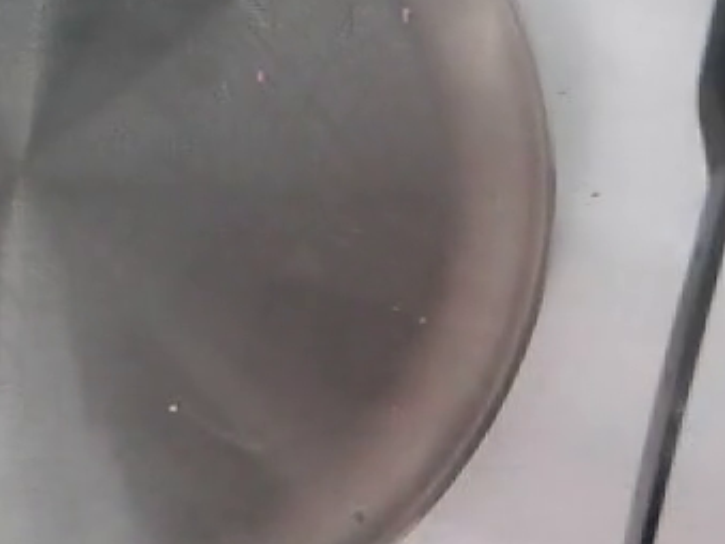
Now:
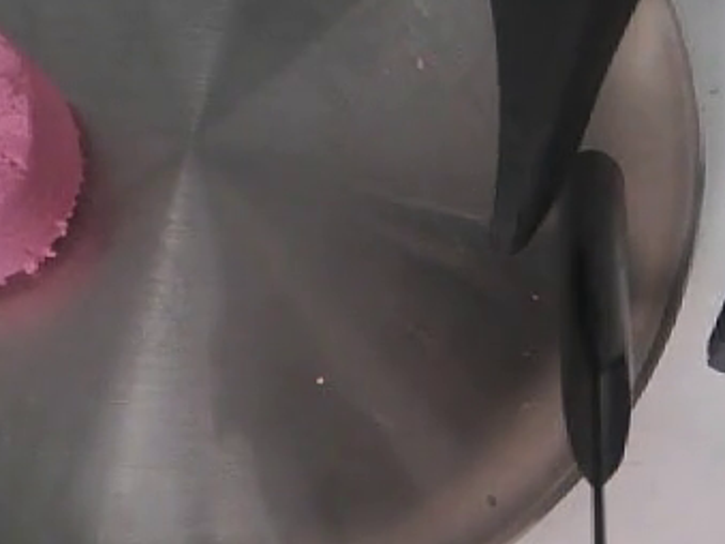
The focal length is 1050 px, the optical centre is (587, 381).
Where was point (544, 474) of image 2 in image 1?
[413, 484]
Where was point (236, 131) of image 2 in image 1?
[71, 156]
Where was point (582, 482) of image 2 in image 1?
[454, 487]
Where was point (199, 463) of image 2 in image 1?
[50, 501]
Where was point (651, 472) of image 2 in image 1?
[523, 475]
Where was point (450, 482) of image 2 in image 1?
[317, 501]
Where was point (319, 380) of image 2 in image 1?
[172, 407]
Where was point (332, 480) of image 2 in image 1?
[193, 508]
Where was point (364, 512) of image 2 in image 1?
[229, 538]
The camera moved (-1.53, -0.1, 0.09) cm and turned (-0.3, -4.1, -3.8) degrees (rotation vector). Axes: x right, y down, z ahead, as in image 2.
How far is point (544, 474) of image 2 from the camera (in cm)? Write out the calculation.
Match in image 1: (413, 484)
Lens distortion: small
Corrected for the turn = (413, 484) rotated by (0.3, 4.1, 3.8) degrees = (483, 468)
Parallax in x = 483 - 544 = -61 px
Pixels from centre = 483 - 587 = -104 px
Depth = (focal length * move right - pixels from centre * move ahead) / parallax = (1050 * (-1.53) - (-104) * 0.09) / (-61) = (-1606.5 - (-9.36)) / (-61) = -1597.14 / (-61) = 26.2 cm
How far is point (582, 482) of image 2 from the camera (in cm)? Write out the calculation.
Match in image 1: (454, 487)
Lens distortion: small
Corrected for the turn = (454, 487) rotated by (0.3, 4.1, 3.8) degrees = (523, 474)
Parallax in x = 523 - 582 = -59 px
Pixels from centre = 523 - 587 = -64 px
Depth = (focal length * move right - pixels from centre * move ahead) / parallax = (1050 * (-1.53) - (-64) * 0.09) / (-59) = (-1606.5 - (-5.76)) / (-59) = -1600.74 / (-59) = 27.1 cm
